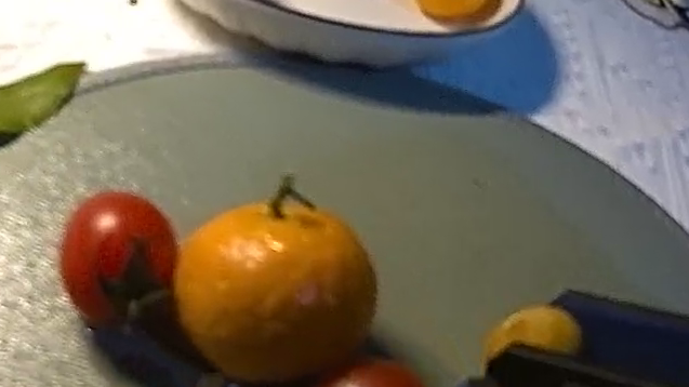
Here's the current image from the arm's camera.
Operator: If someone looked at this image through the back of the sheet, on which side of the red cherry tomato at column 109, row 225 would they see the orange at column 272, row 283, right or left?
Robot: left
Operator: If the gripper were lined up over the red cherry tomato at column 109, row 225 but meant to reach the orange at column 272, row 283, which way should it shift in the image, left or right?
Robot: right
